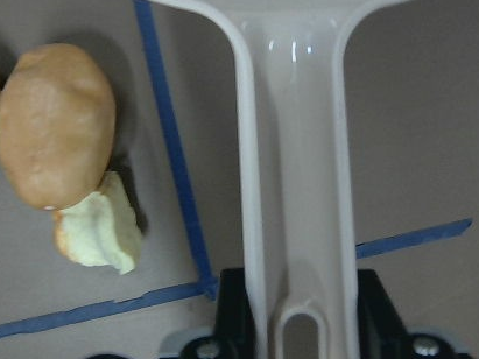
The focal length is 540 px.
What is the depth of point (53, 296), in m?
0.351
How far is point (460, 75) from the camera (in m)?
0.360
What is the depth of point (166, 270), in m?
0.356
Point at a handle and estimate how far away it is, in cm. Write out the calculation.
Location: (297, 220)
Opposite edges: (242, 204), (349, 199)
Span in pixels = sqrt((349 - 242)**2 + (204 - 199)**2) = 107 px
Actual span ~ 2.9 cm
Distance from the camera = focal length * actual span / span in pixels = 540 * 2.9 / 107 = 14.6 cm
